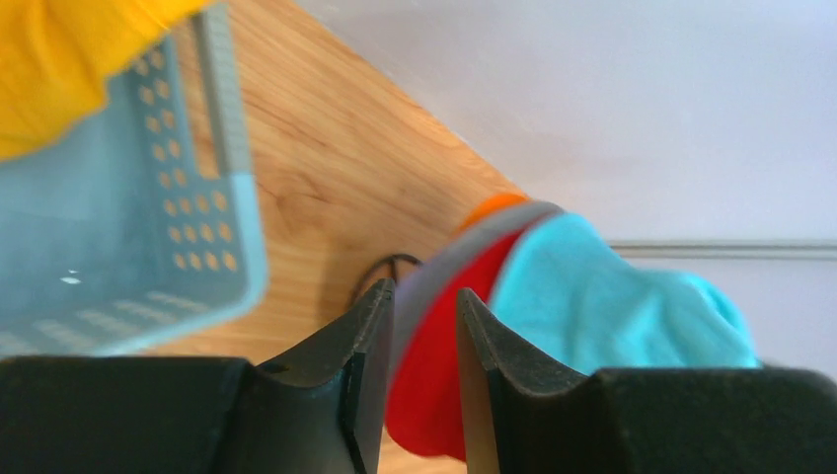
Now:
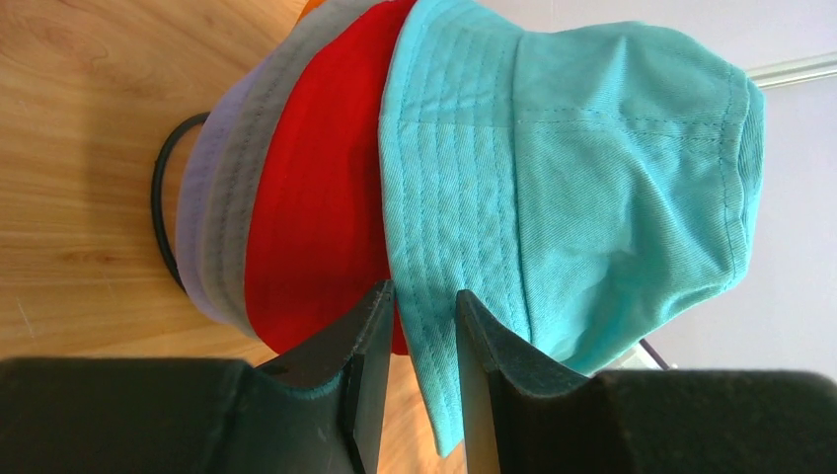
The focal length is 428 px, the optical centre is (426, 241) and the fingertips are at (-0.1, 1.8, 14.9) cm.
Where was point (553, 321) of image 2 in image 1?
out of view
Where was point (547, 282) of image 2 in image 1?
out of view
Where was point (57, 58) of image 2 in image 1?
[317, 235]
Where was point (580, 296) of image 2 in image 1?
out of view
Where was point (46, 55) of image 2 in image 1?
[312, 234]
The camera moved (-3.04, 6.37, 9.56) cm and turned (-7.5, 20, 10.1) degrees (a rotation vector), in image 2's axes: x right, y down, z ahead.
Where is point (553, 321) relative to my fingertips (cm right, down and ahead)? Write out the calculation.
Match in image 1: out of view, so can't triangulate
Estimated depth ≈ 14.9 cm
Right of the camera = (x − centre x) × depth ÷ focal length = (553 − 426) × 14.9 ÷ 428 = 4.4 cm
Down from the camera = (y − centre y) × depth ÷ focal length = (321 − 241) × 14.9 ÷ 428 = 2.8 cm
Offset = (right, down, depth) − fingertips = (4.4, 2.8, 14.9) − (-0.1, 1.8, 14.9) = (4.5, 1.0, 0.0) cm
Between the fingers? maybe
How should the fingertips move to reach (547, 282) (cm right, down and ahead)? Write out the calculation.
Match in image 1: out of view, so can't triangulate
Estimated depth ≈ 14.3 cm
Right of the camera = (x − centre x) × depth ÷ focal length = (547 − 426) × 14.3 ÷ 428 = 4.0 cm
Down from the camera = (y − centre y) × depth ÷ focal length = (282 − 241) × 14.3 ÷ 428 = 1.4 cm
Offset = (right, down, depth) − fingertips = (4.0, 1.4, 14.3) − (-0.1, 1.8, 14.9) = (4.1, -0.4, -0.6) cm
Between the fingers? maybe
